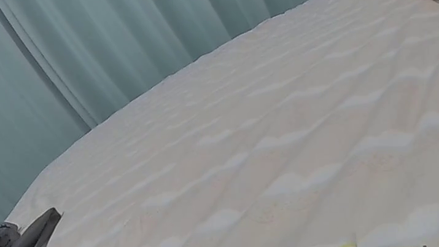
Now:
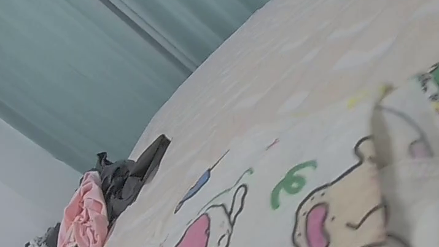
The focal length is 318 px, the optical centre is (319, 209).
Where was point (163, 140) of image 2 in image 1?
[53, 214]
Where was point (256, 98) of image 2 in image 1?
[169, 196]
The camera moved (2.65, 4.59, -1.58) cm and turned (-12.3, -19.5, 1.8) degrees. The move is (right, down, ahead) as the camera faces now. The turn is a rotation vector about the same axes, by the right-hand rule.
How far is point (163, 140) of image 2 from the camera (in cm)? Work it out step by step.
Same point in image 1: (53, 214)
Lens distortion: too large to triangulate
Estimated depth ≈ 58.4 cm
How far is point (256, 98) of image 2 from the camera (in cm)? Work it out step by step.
Same point in image 1: (169, 196)
Lens distortion: too large to triangulate
Estimated depth ≈ 34.0 cm
